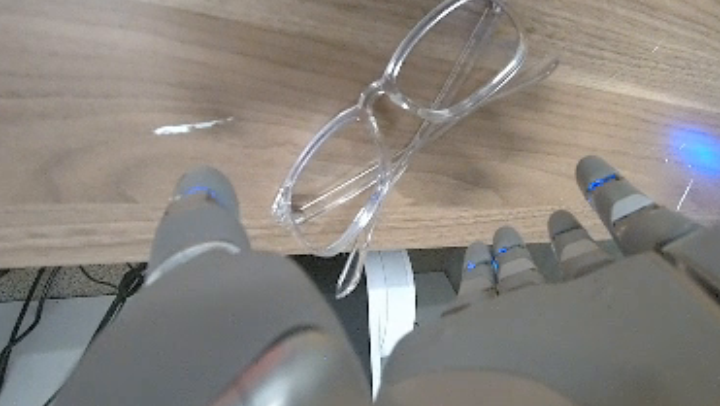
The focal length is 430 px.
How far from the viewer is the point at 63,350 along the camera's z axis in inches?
45.38

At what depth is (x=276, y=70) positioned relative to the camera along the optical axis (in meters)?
0.18

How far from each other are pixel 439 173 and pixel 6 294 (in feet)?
4.39

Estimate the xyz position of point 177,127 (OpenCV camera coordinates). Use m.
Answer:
(-0.070, -0.028, 0.182)

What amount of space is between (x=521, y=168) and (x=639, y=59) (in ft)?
0.29

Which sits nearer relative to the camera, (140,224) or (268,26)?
(268,26)

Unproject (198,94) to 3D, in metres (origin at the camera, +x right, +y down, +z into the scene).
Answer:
(-0.060, -0.039, 0.176)

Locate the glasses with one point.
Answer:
(404,107)

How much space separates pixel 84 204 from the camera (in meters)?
0.19

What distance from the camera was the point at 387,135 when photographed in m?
0.21

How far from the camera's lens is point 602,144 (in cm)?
25.4

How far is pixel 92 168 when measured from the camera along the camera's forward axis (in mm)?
182

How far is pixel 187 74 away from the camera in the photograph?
0.17m

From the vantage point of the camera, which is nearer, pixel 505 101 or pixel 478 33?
pixel 478 33

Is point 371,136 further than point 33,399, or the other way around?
point 33,399

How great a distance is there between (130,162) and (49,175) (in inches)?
1.05

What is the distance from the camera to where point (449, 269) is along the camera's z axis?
171.1cm

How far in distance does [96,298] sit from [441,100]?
131.4cm
